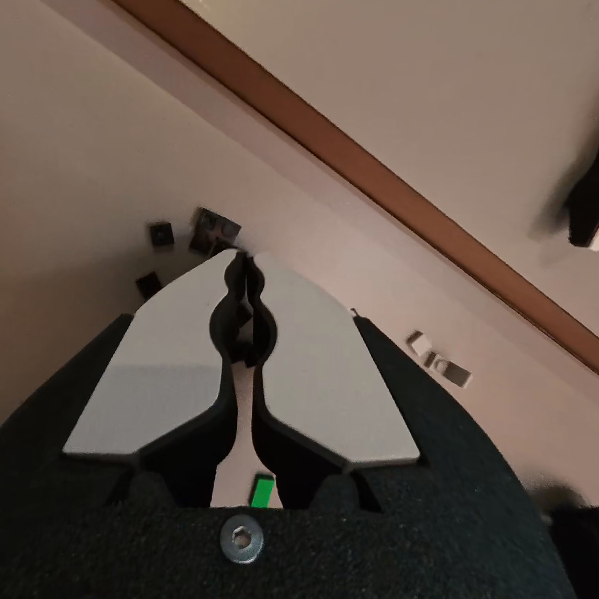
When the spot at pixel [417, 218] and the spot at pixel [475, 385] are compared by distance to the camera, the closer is the spot at pixel [417, 218].
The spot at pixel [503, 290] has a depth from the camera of 177 mm.
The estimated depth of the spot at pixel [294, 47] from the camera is 107 mm.
